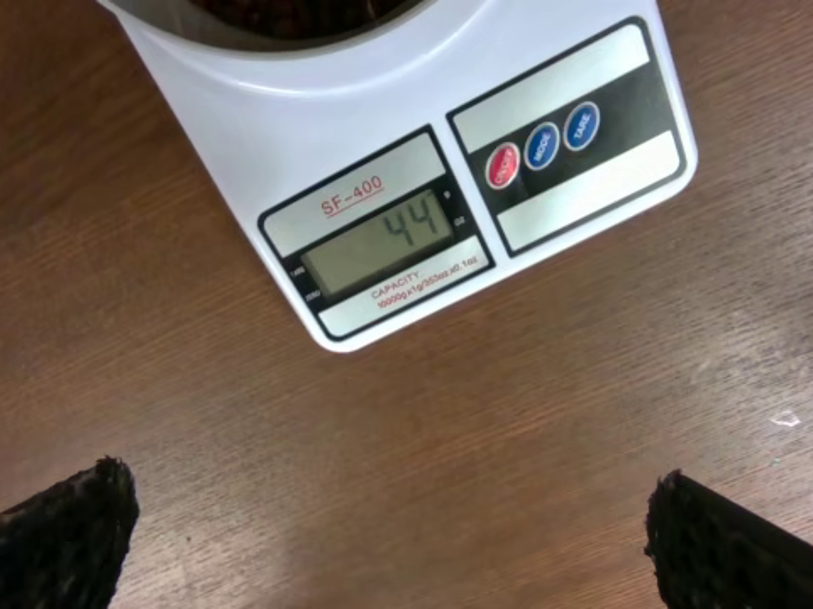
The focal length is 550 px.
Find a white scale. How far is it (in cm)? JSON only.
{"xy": [425, 149], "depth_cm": 18.5}
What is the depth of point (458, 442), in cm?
23.8
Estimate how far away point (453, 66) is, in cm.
17.5
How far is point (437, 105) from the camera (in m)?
0.180
